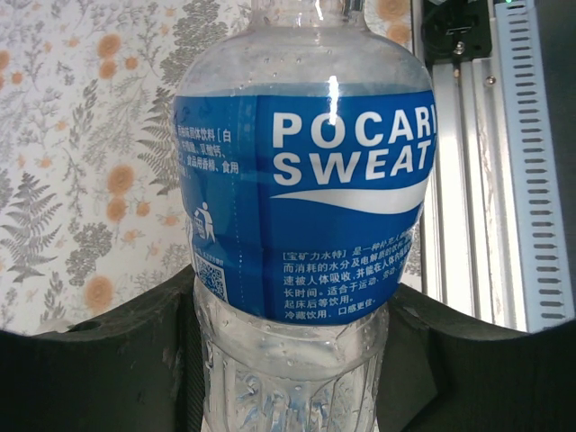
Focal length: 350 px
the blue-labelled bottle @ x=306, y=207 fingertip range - 9 cm.
